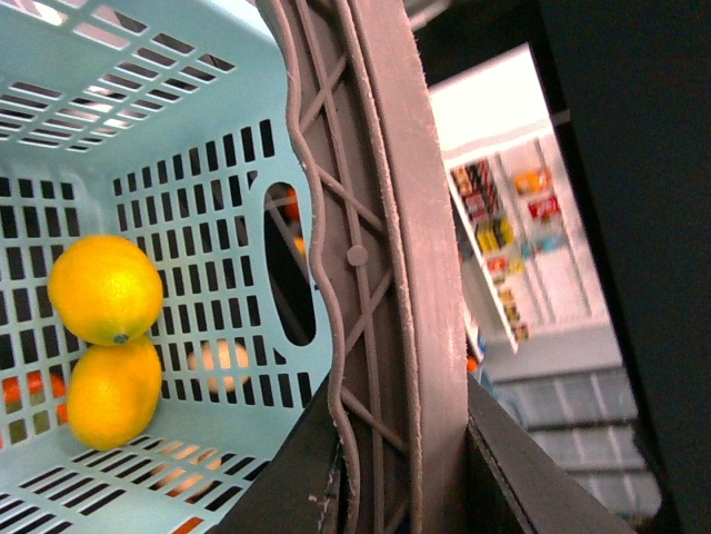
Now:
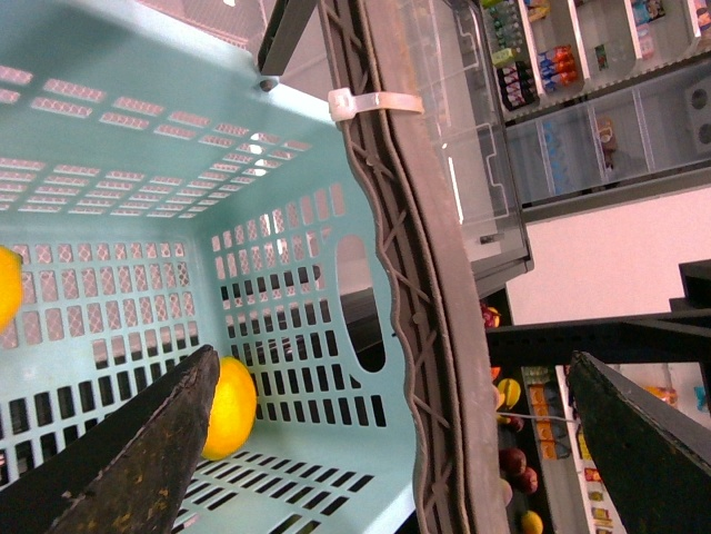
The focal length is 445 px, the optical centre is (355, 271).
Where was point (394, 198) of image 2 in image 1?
moved
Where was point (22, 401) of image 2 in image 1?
out of view
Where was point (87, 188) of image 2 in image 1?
out of view
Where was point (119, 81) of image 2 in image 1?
out of view
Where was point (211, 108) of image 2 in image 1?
out of view
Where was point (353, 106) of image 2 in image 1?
moved
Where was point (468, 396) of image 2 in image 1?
moved
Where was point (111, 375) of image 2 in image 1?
out of view
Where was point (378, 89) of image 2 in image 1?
out of view
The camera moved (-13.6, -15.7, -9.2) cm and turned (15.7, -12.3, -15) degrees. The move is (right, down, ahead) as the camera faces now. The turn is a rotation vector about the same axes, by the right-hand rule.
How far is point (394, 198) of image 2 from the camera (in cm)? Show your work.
Match in image 1: it moved, so can't triangulate
Depth ≈ 12.3 cm
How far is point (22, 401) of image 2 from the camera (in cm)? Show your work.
Match in image 1: out of view, so can't triangulate
Depth ≈ 28.7 cm
